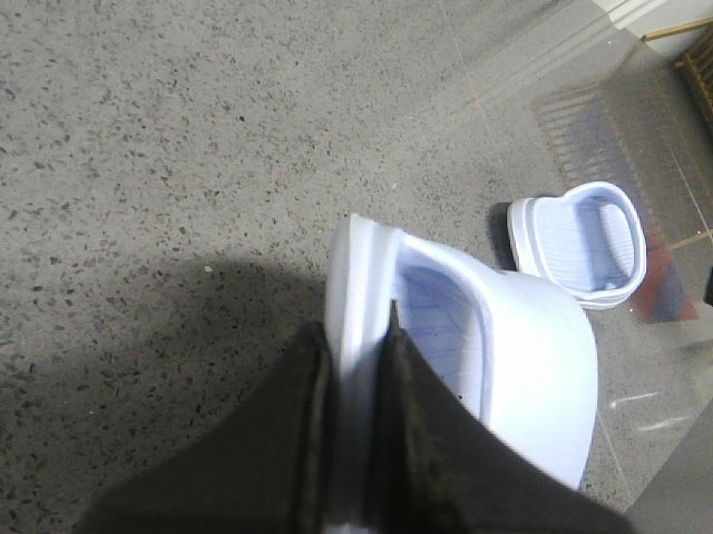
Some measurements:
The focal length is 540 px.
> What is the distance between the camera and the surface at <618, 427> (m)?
0.419 m.
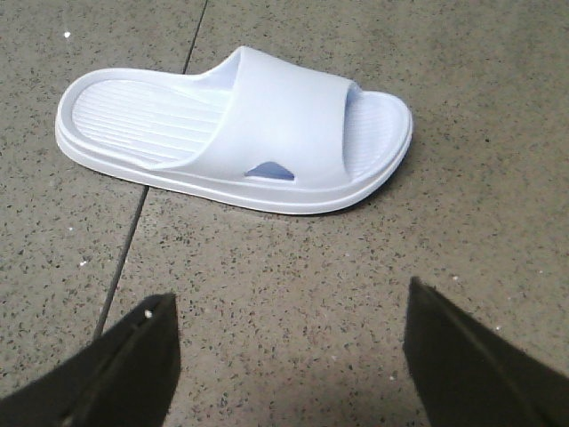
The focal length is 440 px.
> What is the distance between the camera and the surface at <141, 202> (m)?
0.290 m.
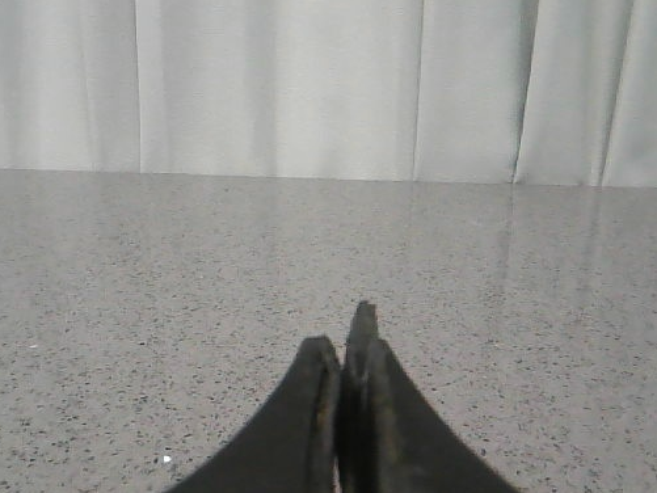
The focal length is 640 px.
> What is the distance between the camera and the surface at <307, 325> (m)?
0.386 m.
